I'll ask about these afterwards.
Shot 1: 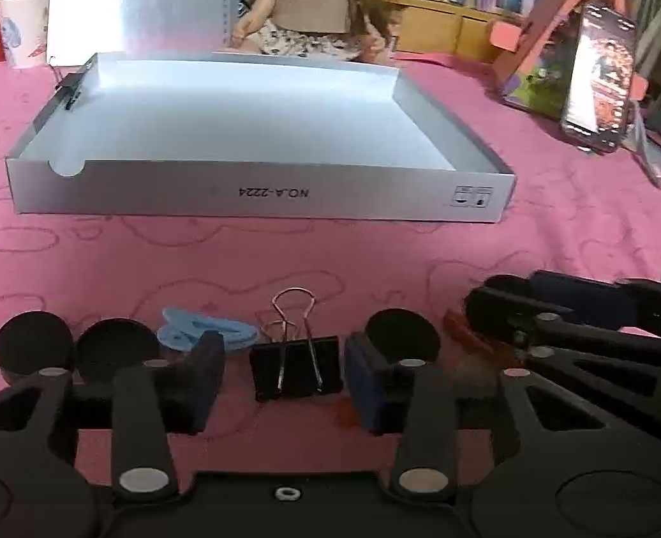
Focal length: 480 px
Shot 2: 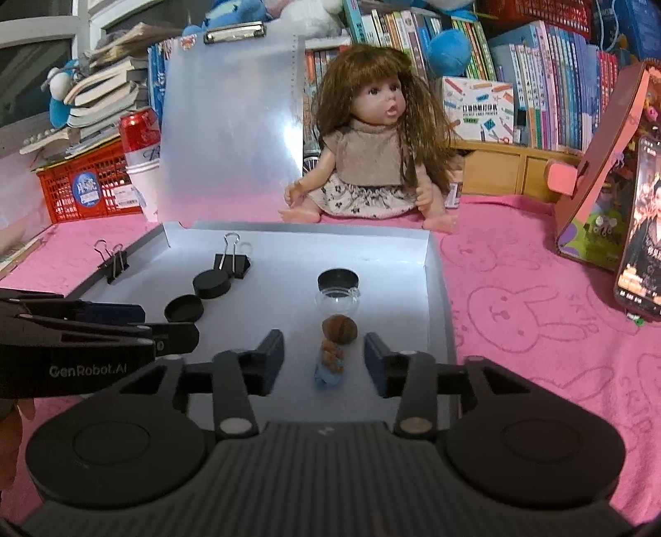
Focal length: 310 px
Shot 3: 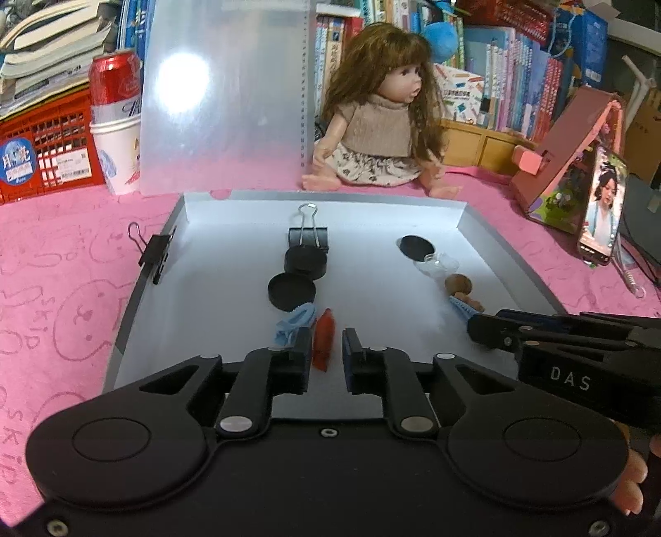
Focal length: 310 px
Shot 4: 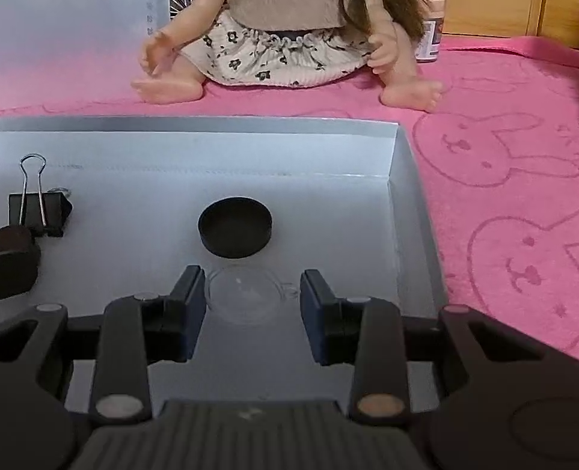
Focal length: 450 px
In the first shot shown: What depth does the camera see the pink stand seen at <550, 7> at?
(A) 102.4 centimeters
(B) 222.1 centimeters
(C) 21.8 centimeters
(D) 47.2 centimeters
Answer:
(D) 47.2 centimeters
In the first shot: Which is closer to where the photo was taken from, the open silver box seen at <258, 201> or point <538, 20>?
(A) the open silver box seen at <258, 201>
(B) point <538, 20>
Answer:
(A) the open silver box seen at <258, 201>
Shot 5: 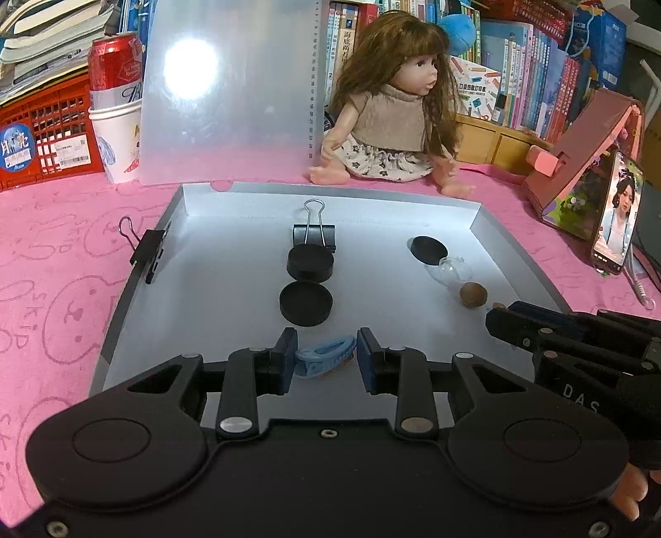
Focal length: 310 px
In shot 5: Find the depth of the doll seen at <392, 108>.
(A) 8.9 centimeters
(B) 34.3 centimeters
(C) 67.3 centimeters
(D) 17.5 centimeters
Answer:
(B) 34.3 centimeters
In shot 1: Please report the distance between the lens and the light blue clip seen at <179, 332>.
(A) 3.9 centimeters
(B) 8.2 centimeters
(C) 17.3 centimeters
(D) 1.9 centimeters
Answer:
(C) 17.3 centimeters
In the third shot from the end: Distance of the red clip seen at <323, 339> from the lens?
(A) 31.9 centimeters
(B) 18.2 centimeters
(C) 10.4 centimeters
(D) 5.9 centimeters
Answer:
(B) 18.2 centimeters
